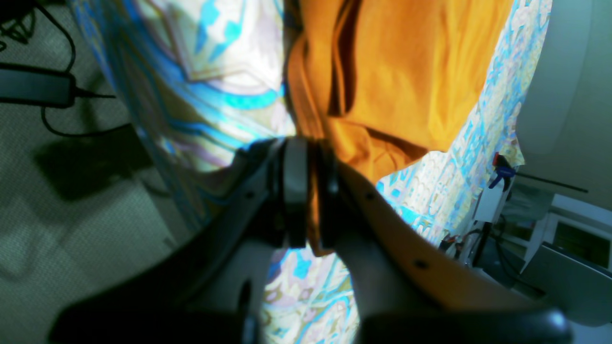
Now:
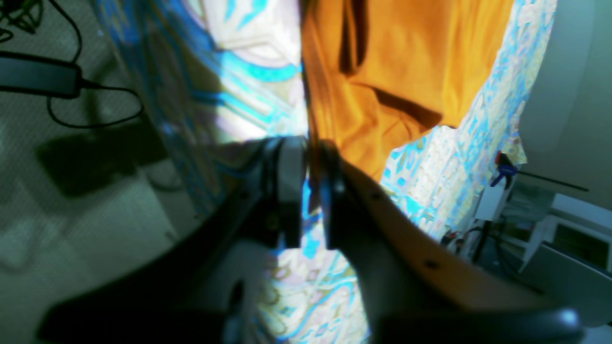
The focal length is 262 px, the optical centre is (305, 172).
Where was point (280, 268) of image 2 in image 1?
[270, 292]
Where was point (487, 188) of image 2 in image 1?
[485, 189]
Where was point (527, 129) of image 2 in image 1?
[524, 131]
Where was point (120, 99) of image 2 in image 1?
[115, 107]
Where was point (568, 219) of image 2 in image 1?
[568, 216]
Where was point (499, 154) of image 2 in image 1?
[496, 155]
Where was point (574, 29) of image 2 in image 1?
[570, 28]
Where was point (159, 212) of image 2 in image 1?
[158, 219]
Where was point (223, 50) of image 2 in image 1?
[196, 82]
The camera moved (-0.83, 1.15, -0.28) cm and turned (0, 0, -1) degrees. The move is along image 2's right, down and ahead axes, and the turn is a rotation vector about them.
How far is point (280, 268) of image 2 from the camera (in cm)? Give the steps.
Match in image 1: (270, 292)
Lens distortion: small
Corrected for the turn = (270, 292) rotated by (0, 0, 1) degrees = (268, 291)
Parallax in y = 291 - 268 = 23 px
Pixels from centre = 291 - 172 = 119 px
Depth = (focal length * move down - pixels from centre * move ahead) / parallax = (262 * 1.15 - 119 * (-0.28)) / 23 = (301.3 - (-33.32)) / 23 = 334.62 / 23 = 14.5 cm
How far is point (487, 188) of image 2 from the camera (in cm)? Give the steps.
Match in image 1: (485, 189)
Lens distortion: small
Corrected for the turn = (485, 189) rotated by (0, 0, 1) degrees = (485, 192)
Parallax in y = 192 - 188 = 4 px, too small to triangulate
Depth by eye ~ 66.5 cm
